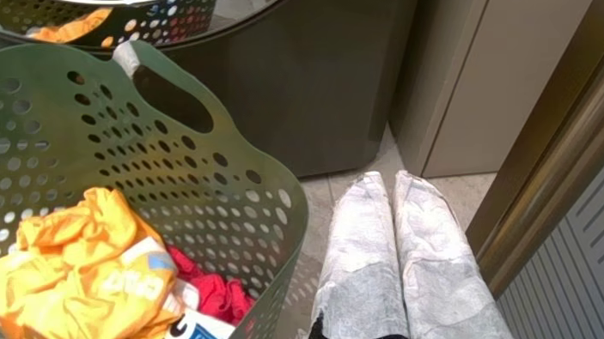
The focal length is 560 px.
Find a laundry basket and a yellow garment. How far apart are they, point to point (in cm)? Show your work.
Laundry basket: pixel (38, 129), depth ~ 64.3 cm
Yellow garment: pixel (76, 293), depth ~ 63.2 cm
Gap in the image plane ~ 19.6 cm
Depth gap = 64.3 - 63.2 = 1.1 cm
Distance = sqrt(gap in the image plane**2 + depth gap**2) = sqrt(19.6**2 + 1.1**2) = 19.6 cm
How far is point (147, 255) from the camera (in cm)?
65.6
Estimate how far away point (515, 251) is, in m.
0.414
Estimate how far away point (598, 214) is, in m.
0.333
